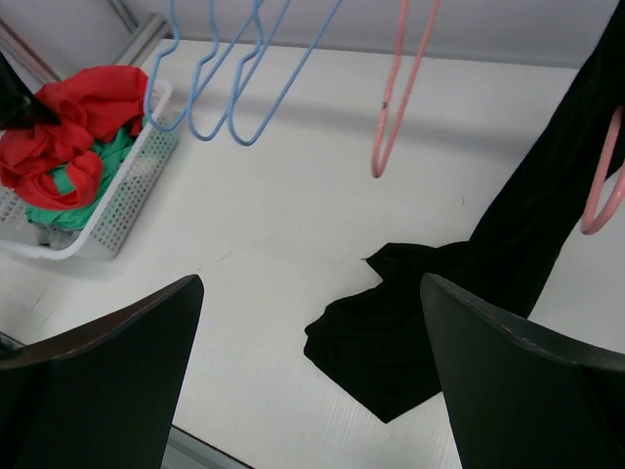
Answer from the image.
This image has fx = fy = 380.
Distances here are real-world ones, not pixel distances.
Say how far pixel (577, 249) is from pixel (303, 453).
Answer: approx. 0.418 m
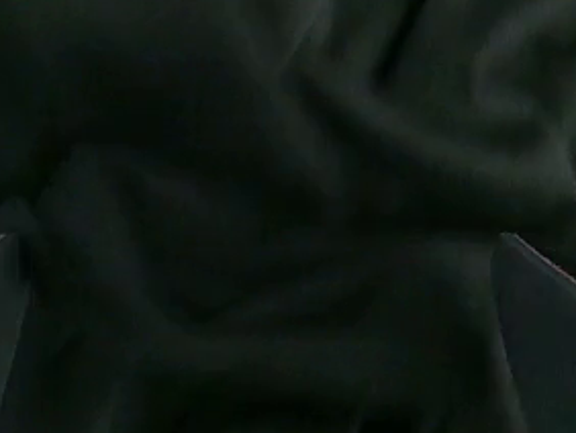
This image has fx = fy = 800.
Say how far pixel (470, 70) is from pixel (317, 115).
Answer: approx. 0.033 m
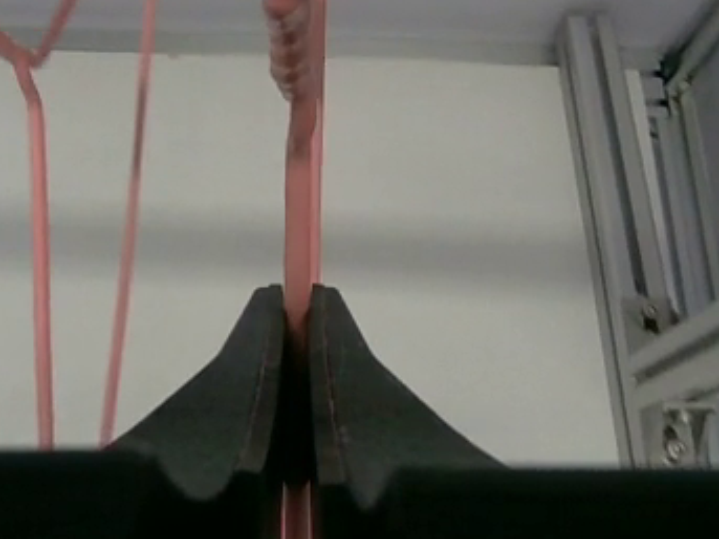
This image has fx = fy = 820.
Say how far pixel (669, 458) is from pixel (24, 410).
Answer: approx. 0.444 m
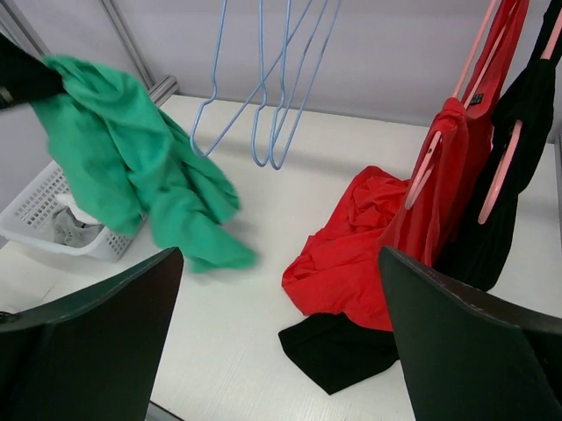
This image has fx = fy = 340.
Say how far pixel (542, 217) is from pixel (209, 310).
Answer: approx. 0.588 m
